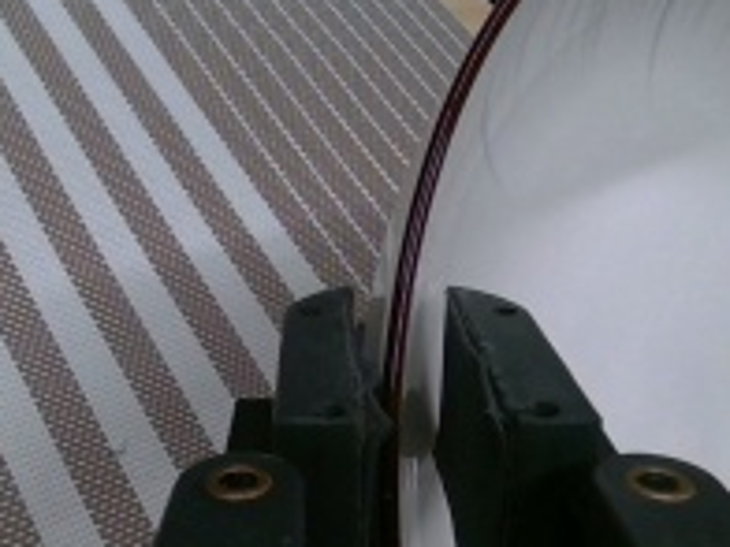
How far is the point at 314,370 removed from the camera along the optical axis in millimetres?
86

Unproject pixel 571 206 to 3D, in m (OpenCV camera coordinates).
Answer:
(0.041, -0.013, 0.163)

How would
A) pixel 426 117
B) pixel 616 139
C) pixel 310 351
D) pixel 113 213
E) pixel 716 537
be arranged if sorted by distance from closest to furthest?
pixel 716 537 < pixel 310 351 < pixel 616 139 < pixel 113 213 < pixel 426 117

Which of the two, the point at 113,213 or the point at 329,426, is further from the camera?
the point at 113,213

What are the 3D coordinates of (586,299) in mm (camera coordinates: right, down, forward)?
(45, 5, 165)

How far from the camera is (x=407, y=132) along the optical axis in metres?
0.307

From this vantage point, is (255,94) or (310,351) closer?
(310,351)

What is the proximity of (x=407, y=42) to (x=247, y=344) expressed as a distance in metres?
0.180

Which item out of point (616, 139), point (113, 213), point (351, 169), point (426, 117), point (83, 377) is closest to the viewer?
point (616, 139)

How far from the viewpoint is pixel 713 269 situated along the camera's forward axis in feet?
0.598

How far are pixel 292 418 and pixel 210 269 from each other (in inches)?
6.28

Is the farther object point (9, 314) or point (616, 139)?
point (9, 314)

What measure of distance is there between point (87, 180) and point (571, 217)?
141mm

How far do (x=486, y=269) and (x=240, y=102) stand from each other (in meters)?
0.164

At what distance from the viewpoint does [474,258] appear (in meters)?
0.140

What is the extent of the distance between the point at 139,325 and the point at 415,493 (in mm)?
129

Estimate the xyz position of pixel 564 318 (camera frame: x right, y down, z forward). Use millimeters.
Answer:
(39, 9, 161)

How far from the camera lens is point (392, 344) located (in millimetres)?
92

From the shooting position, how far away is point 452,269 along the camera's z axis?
0.132 meters

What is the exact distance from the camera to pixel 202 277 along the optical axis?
0.747ft

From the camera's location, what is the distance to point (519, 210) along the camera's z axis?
15.1cm

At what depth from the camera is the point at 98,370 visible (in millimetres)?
197
